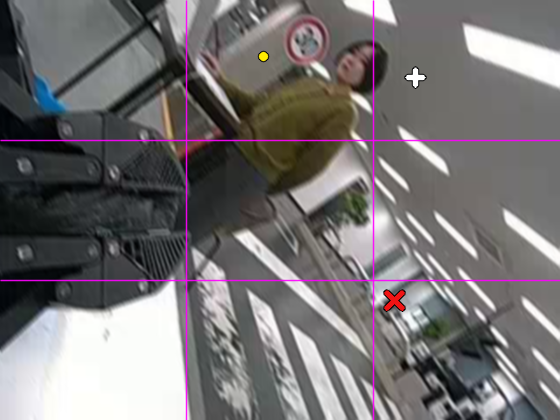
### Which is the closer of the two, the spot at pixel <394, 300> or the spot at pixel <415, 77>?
the spot at pixel <415, 77>

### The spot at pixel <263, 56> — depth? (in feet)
20.1 feet

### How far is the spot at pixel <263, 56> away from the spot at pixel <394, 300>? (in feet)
17.7 feet

